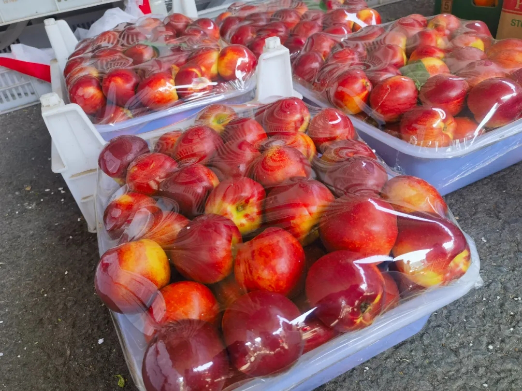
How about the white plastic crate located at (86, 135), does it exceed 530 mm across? No
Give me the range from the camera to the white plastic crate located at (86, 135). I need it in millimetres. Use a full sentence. The camera is separated from the white plastic crate located at (86, 135) by 733 mm.
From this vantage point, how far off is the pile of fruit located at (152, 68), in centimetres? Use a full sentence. Along the camera's viewing axis, the pile of fruit located at (152, 68) is 83.1 cm out.
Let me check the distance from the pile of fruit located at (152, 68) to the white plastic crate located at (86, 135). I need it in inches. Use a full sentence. The pile of fruit located at (152, 68) and the white plastic crate located at (86, 135) sit about 6.5 in from each other.
